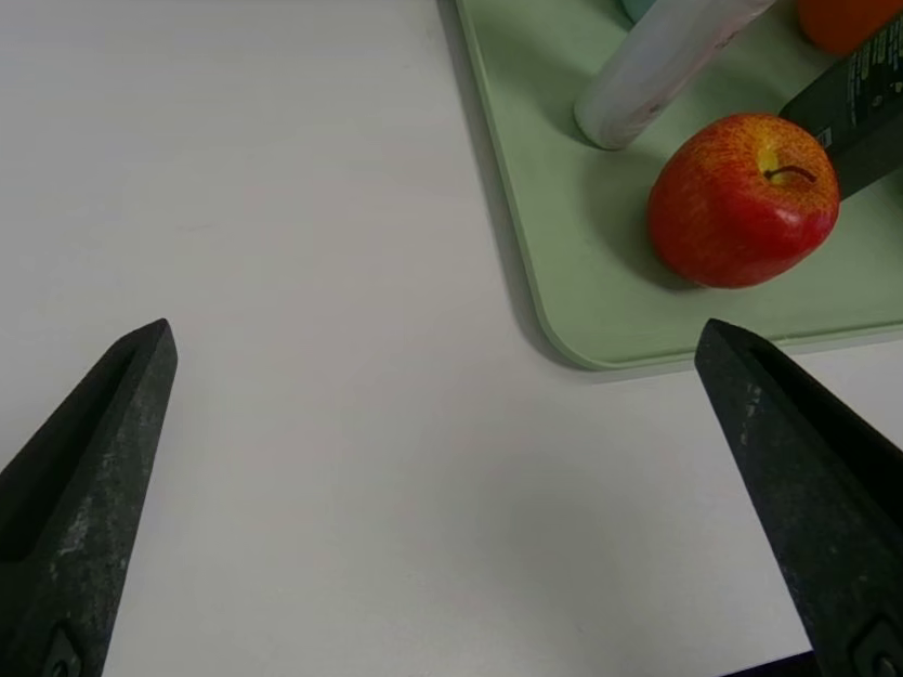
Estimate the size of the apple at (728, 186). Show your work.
Physical size ≈ 7.4 cm
Edge pixels: (689, 138), (792, 265)
Apparent size = √((792 − 689)² + (265 − 138)²) = 164 px
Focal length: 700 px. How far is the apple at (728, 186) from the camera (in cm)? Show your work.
Depth = focal length × physical size / apparent size = 700 × 7.4 / 164 = 31.6 cm
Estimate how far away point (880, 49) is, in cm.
34.3
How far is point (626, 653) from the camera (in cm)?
30.2
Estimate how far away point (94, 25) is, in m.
0.335
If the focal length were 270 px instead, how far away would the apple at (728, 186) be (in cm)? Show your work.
Depth = focal length × physical size / apparent size = 270 × 7.4 / 164 = 12.2 cm
